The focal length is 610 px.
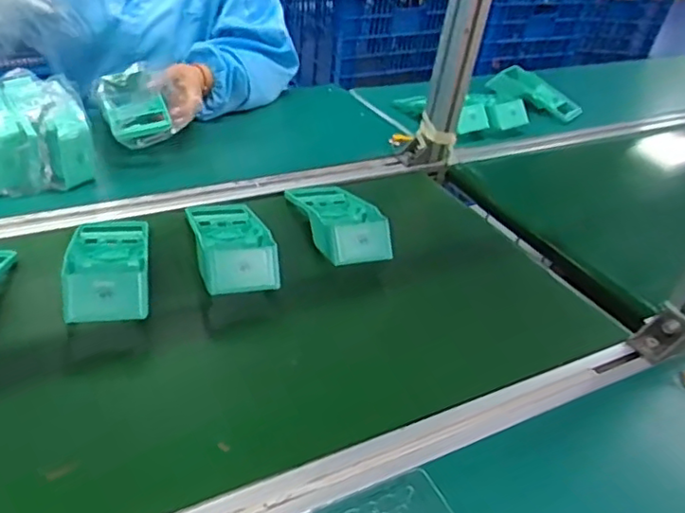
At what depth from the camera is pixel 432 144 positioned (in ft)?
3.302

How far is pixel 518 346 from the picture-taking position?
69.2cm

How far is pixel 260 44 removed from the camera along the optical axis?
1099mm

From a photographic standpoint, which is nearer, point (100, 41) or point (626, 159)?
point (100, 41)

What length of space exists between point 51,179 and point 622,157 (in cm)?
115.0

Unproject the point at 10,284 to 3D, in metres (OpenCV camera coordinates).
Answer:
(-0.348, 0.029, 0.622)

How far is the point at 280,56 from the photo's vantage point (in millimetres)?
1140

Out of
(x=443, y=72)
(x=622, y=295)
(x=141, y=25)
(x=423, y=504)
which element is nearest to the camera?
(x=423, y=504)

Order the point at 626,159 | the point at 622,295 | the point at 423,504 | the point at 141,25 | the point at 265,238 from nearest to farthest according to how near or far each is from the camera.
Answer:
the point at 423,504, the point at 265,238, the point at 622,295, the point at 141,25, the point at 626,159

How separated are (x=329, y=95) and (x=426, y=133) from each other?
0.280m

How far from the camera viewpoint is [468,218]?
90.5 cm

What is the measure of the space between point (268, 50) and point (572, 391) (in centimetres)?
80.1

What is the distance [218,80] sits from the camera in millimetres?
1026

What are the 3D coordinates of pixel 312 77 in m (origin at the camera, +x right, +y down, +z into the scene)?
(-0.119, -0.694, 2.361)

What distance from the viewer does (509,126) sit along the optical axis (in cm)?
128.9

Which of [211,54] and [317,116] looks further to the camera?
[317,116]

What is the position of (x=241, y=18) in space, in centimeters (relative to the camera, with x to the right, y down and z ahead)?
(-18.7, -43.9, 111.8)

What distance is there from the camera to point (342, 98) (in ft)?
3.968

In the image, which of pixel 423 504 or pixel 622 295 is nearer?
pixel 423 504

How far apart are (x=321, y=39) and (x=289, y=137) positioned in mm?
1331

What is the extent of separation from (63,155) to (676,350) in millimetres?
756

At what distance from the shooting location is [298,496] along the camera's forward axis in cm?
47.6

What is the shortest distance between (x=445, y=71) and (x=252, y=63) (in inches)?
13.48
